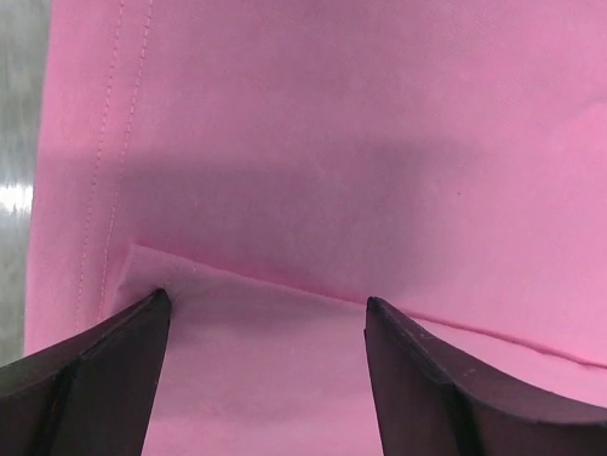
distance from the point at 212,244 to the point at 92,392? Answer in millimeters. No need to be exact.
61

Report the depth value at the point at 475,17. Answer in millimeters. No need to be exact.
136

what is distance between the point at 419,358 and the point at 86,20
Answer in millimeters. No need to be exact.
110

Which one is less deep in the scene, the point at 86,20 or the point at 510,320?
point at 86,20

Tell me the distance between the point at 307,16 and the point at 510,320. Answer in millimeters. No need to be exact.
131

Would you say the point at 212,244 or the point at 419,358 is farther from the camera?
point at 212,244

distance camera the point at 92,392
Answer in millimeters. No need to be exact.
90

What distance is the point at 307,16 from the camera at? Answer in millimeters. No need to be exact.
126

